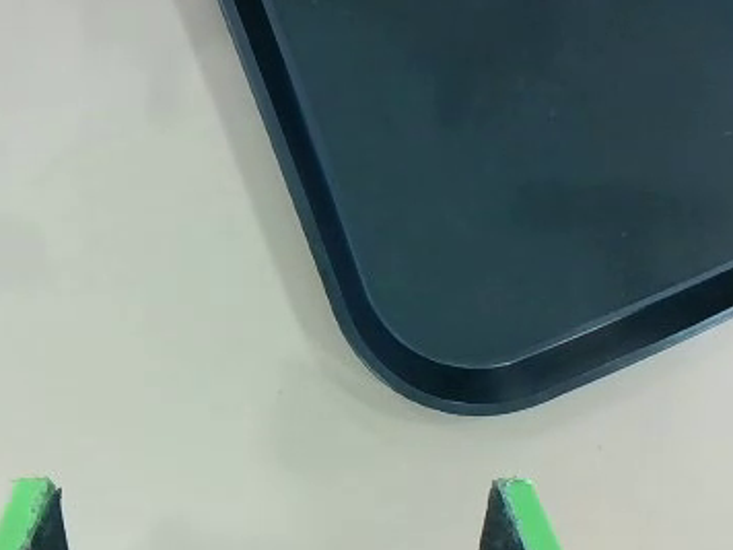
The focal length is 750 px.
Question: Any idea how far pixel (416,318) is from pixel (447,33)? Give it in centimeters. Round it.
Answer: 10 centimeters

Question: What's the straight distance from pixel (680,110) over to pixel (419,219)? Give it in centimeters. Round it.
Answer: 11 centimeters

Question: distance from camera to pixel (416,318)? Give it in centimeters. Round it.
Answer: 26 centimeters

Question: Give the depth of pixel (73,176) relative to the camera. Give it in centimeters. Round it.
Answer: 24 centimeters

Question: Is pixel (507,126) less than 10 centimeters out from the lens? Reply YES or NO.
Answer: NO

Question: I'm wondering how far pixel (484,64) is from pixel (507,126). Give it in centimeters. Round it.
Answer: 2 centimeters

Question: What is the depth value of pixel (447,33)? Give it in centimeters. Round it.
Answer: 25 centimeters

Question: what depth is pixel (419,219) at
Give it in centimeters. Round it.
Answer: 26 centimeters

